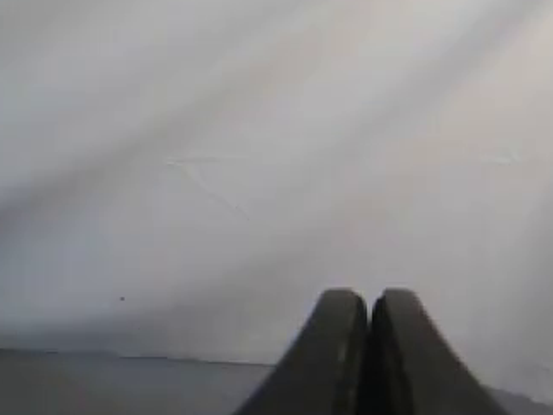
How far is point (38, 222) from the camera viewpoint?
994mm

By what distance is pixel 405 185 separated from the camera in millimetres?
851

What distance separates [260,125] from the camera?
2.889ft

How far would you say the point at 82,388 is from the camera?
1055 mm

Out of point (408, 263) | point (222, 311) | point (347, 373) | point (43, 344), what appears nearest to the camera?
point (347, 373)

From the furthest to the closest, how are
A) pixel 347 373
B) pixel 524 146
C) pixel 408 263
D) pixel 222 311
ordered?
pixel 222 311, pixel 408 263, pixel 524 146, pixel 347 373

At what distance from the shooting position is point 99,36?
2.961ft

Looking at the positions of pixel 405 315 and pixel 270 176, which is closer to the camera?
pixel 405 315

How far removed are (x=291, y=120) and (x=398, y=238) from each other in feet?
0.544

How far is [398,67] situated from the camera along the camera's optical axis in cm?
81.6

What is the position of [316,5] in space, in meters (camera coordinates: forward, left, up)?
(0.822, -0.039, 0.199)

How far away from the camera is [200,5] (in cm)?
86.0

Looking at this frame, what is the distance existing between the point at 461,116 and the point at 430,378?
74.7 centimetres

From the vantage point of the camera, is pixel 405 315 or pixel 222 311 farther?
pixel 222 311

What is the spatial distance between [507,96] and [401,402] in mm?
745

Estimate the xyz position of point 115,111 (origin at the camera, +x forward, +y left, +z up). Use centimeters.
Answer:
(92.4, 17.3, 10.4)

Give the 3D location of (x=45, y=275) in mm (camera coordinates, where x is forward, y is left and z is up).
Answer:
(1012, 265, -77)

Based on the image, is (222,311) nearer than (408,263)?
No

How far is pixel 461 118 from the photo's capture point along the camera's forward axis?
2.661ft

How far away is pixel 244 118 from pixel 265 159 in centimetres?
4.8

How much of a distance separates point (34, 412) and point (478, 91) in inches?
26.52

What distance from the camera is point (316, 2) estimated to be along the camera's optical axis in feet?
2.692

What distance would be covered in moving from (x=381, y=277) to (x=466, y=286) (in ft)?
0.295
